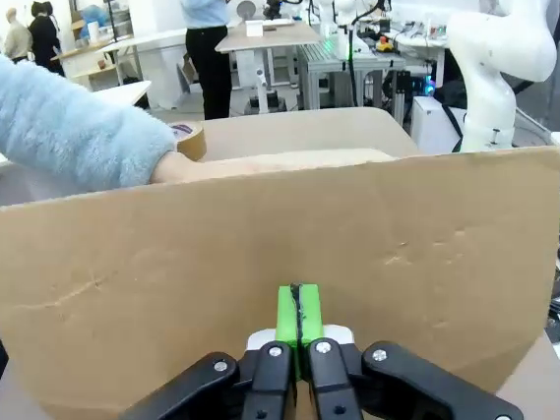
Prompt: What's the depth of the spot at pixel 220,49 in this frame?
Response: 1.83 m

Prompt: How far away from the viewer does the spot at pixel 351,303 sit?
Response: 0.16 m

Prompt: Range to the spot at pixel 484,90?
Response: 0.60 m

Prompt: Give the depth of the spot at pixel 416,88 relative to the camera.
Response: 2.12 m

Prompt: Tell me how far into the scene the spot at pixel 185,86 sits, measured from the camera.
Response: 4.04 m

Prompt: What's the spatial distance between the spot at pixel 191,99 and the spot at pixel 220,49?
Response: 2.36 m

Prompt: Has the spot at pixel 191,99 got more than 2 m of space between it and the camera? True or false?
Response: True

